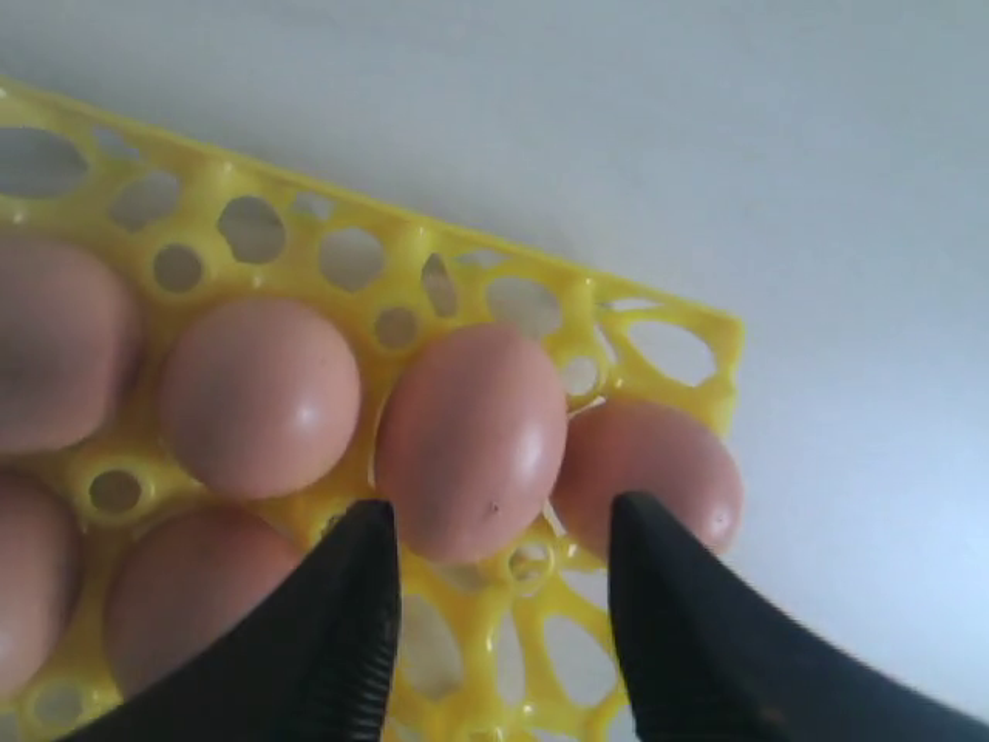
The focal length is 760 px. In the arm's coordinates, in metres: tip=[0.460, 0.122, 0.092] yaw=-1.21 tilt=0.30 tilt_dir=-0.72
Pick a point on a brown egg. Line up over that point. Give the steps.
Brown egg: at (472, 433)
Where the gripper would land: (453, 476)
Error right in the picture ~ 0.004 m
Error up in the picture ~ 0.009 m
Picture right, in the arm's axes = (cos(yaw), sin(yaw)) = (cos(-1.21), sin(-1.21)) = (0.353, -0.936)
Picture up, in the arm's axes = (-sin(yaw), cos(yaw)) = (0.936, 0.353)
Move = error right * picture right + error up * picture up = 0.004 * (0.353, -0.936) + 0.009 * (0.936, 0.353) = (0.010, -0.001) m
Goal = tip + move = (0.460, 0.122) + (0.010, -0.001) = (0.470, 0.121) m
Distance to move = sqrt(0.010**2 + (-0.001)**2) = 0.010 m
Lined up before the move (within 0.02 m)? 0.010 < 0.02, so yes
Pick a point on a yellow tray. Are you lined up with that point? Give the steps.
Yellow tray: at (204, 224)
Where the gripper would land: (453, 476)
Error right in the picture ~ -0.047 m
Error up in the picture ~ 0.046 m
Picture right, in the arm's axes = (cos(yaw), sin(yaw)) = (cos(-1.21), sin(-1.21)) = (0.353, -0.936)
Picture up, in the arm's axes = (-sin(yaw), cos(yaw)) = (0.936, 0.353)
Move = error right * picture right + error up * picture up = -0.047 * (0.353, -0.936) + 0.046 * (0.936, 0.353) = (0.026, 0.060) m
Goal = tip + move = (0.460, 0.122) + (0.026, 0.060) = (0.486, 0.182) m
Distance to move = sqrt(0.026**2 + 0.060**2) = 0.065 m
Lined up (within 0.02 m)? 0.065 >= 0.02, so no
